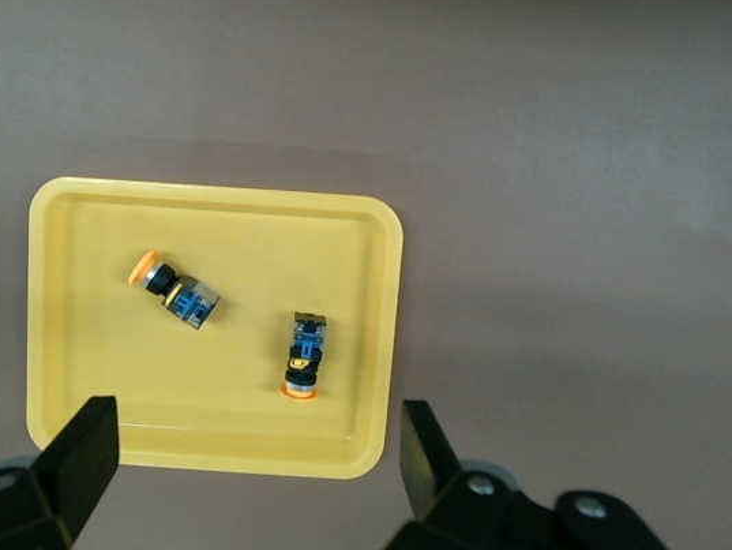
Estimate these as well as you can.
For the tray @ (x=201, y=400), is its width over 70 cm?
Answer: no
